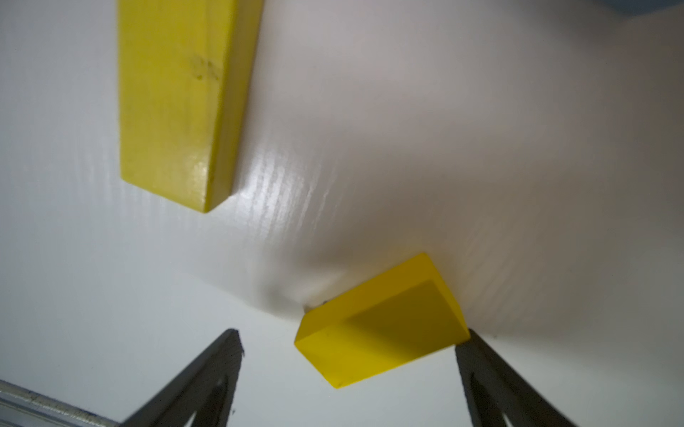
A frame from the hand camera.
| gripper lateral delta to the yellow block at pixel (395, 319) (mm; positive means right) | +18 |
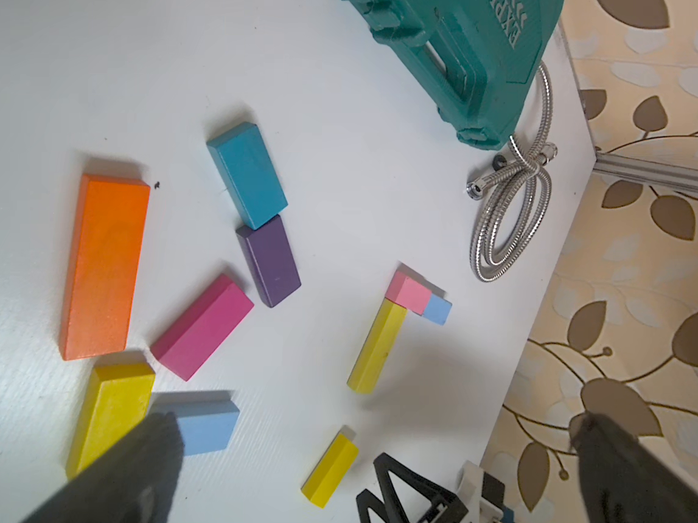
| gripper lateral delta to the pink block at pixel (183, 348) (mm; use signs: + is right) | -122 |
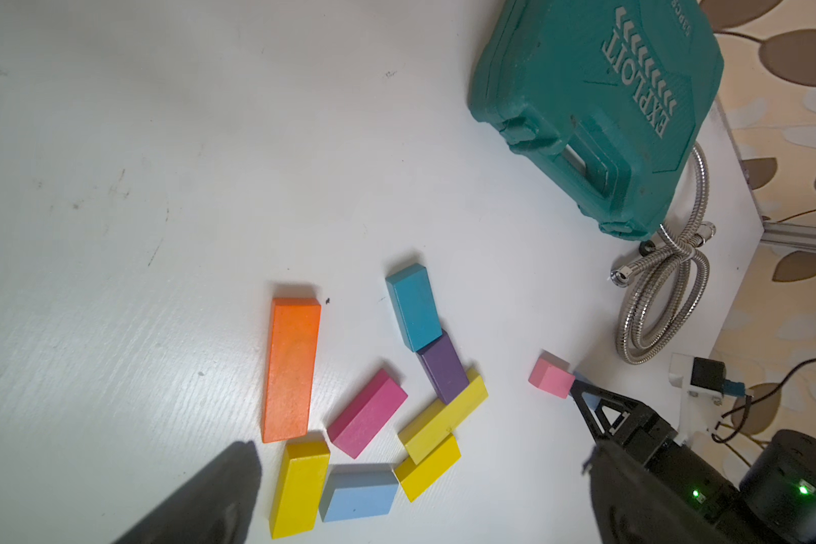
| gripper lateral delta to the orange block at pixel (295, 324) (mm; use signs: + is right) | -82 |
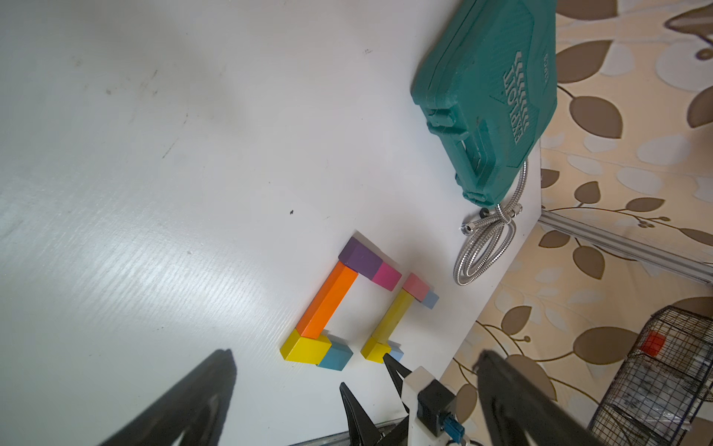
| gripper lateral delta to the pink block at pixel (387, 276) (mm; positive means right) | +44 |
